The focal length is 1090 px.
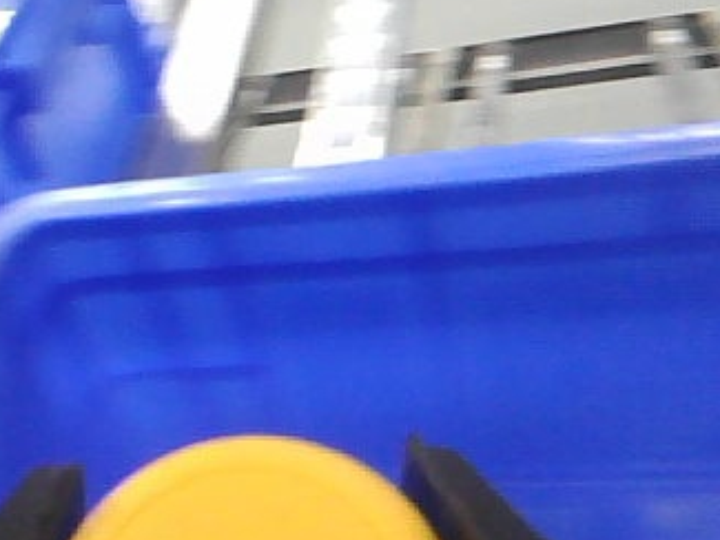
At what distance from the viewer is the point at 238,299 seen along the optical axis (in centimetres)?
37.1

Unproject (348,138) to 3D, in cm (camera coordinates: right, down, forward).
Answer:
(-0.6, -7.5, 62.2)

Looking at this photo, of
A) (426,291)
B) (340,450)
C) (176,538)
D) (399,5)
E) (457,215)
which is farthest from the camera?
(399,5)

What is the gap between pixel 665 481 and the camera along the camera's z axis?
0.425 metres

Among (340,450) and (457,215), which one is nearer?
(457,215)

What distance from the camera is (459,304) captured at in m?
0.363

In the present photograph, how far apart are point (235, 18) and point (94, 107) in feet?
0.545

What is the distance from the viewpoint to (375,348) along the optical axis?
0.382 meters

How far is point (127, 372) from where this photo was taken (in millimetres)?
401

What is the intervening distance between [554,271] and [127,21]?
36.3 centimetres

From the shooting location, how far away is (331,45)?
707 mm

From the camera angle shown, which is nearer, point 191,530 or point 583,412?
point 191,530

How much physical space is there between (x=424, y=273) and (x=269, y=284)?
0.169 ft

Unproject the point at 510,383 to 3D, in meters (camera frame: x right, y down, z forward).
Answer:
(0.052, 0.039, 0.390)

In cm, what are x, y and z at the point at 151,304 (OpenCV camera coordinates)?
(-7.2, 1.2, 37.6)

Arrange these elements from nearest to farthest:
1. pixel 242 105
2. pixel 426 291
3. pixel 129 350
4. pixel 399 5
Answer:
pixel 426 291 < pixel 129 350 < pixel 242 105 < pixel 399 5

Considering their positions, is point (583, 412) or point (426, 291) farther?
point (583, 412)

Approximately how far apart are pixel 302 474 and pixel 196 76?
58.2cm

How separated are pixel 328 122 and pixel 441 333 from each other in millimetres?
288

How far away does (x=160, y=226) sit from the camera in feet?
1.146

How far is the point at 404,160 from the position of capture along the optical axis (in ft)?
1.090

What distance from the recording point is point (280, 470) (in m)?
0.106
